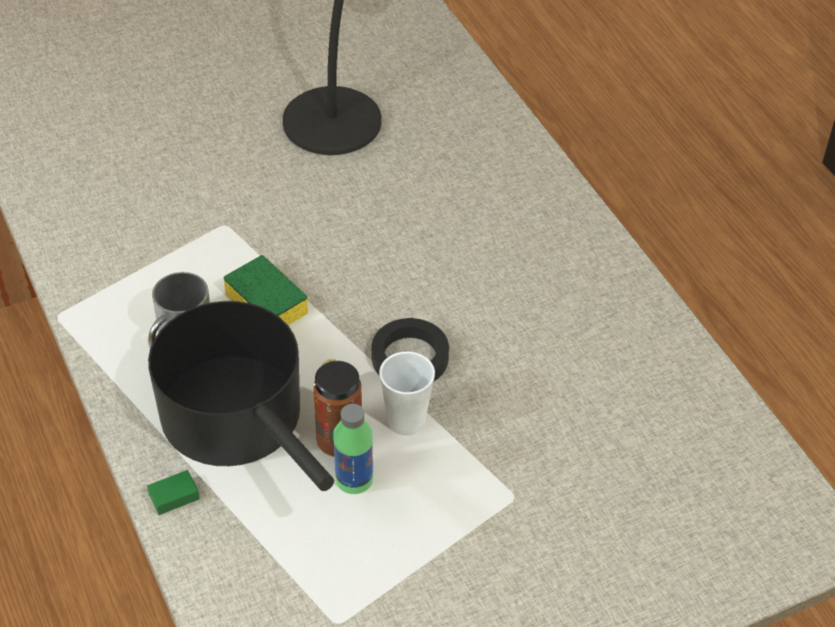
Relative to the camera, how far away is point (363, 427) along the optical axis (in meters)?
1.93

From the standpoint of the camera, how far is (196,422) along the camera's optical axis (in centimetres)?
196.8

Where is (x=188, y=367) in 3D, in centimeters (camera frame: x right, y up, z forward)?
(-32.4, -7.6, 213.9)

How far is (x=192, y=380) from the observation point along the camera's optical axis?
213.0 centimetres

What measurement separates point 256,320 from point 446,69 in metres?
0.72

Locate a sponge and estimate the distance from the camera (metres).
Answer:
(266,289), 2.201 metres

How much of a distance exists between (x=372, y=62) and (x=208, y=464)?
2.906ft

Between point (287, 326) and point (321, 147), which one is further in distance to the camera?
point (321, 147)

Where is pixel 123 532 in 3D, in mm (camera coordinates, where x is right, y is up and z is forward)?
(-561, -417, 2882)

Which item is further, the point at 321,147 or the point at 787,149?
the point at 787,149

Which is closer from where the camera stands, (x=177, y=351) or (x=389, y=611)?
(x=389, y=611)

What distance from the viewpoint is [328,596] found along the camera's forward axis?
1904 millimetres

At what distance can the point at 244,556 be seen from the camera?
76.46 inches

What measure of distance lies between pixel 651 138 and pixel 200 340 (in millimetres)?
1832

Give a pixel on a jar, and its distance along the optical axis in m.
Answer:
(332, 398), 1.953 m

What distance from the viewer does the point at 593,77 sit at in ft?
12.52

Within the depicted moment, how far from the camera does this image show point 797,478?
2.04m

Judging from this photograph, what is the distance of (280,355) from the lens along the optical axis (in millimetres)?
2117

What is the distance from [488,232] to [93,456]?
1.08 metres
